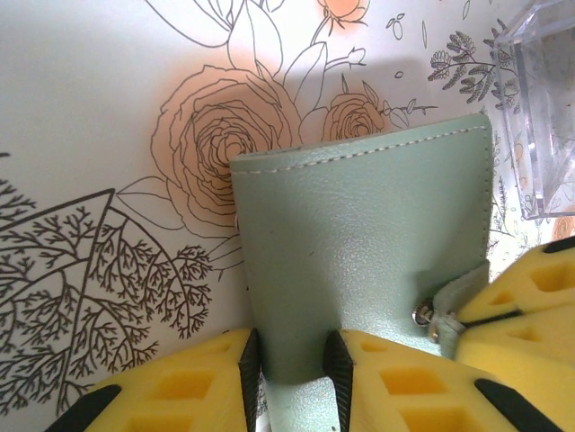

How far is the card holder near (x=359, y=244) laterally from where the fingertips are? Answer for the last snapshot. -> Right by 0.6 inches
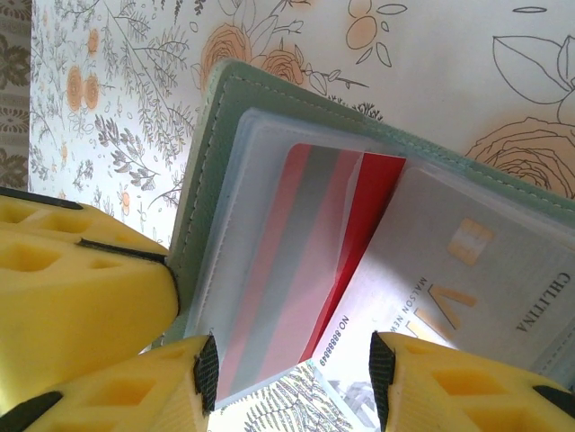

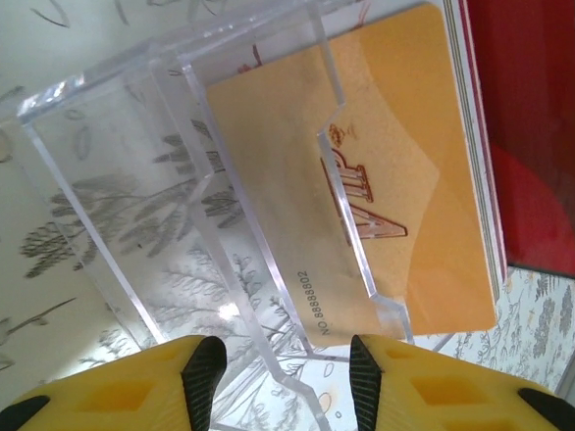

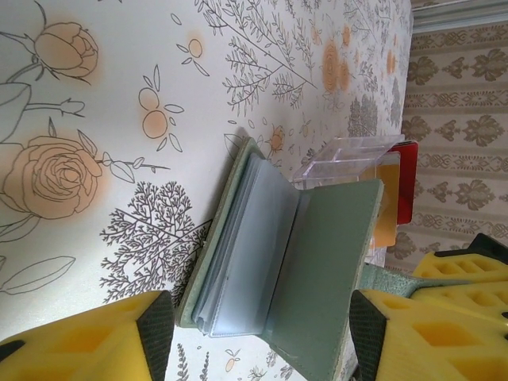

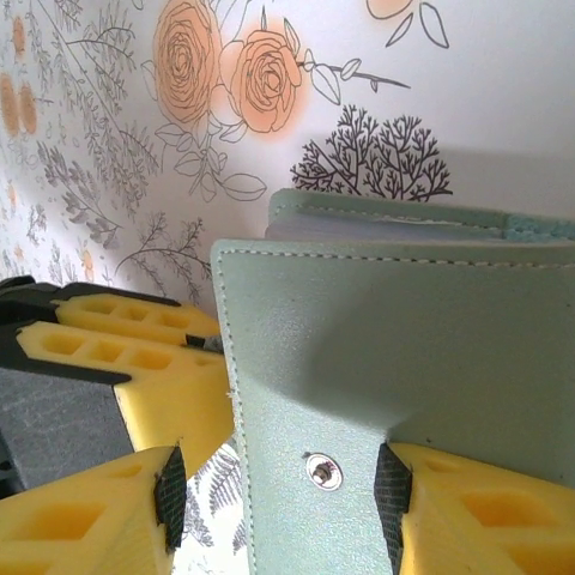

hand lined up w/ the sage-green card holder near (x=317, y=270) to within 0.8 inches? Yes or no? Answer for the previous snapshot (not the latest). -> No
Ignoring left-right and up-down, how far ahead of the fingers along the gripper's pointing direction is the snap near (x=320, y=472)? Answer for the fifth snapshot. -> Around 0.3 inches
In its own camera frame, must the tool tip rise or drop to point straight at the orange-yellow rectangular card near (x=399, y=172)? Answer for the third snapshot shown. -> Up
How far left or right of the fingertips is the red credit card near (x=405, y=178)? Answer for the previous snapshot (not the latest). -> Right by 5.4 inches
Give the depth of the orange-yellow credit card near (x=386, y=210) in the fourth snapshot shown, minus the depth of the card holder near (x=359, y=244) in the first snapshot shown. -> 7.6 inches
